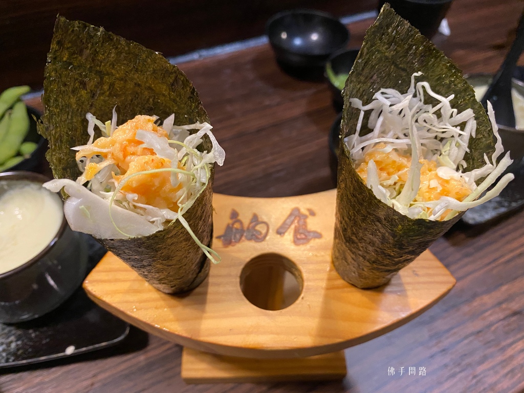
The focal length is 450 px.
Operator: What's the grasp width for the temaki hand roll seen at (408, 153)? In cm, please.
Robot: 8.3 centimeters
Operator: How wide is the nori seaweed wrap seen at (357, 203) where the fingers would close on it? In cm, please.
Robot: 7.9 centimeters
Operator: Can u tell how long the small black dish seen at (305, 38) is
In cm, please.
Robot: 8.0 centimeters
Operator: Which of these is closer to the viewer: the small black dish seen at (305, 38) or the nori seaweed wrap seen at (357, 203)?
Robot: the nori seaweed wrap
